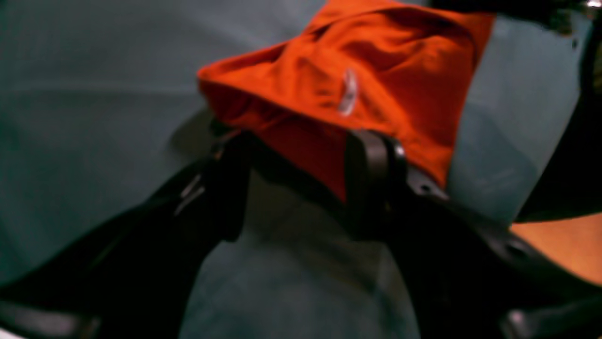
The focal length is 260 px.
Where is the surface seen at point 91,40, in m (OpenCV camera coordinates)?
(-0.191, -0.117, 0.224)

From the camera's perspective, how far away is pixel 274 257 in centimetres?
20.5

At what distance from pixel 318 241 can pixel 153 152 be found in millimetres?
155

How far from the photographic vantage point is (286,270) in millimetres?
204

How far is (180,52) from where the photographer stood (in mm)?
235

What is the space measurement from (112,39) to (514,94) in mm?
452

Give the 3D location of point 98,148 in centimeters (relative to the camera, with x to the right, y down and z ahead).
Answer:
(-16.6, -1.9, 20.2)

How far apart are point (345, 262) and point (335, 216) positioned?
0.126 feet

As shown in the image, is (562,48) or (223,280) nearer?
(223,280)

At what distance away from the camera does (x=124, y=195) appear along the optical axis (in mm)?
197

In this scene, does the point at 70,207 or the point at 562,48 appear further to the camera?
the point at 562,48

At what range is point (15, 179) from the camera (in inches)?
7.32

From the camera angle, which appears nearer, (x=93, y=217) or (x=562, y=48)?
(x=93, y=217)

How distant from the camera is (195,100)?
226mm

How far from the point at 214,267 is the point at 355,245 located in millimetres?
116

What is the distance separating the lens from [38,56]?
0.696 feet

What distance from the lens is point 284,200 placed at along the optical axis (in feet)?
0.713

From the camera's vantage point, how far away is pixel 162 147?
211 mm

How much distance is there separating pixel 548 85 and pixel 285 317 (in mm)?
441

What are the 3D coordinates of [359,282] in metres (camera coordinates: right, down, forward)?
(0.045, 0.093, 0.214)

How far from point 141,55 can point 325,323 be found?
279mm
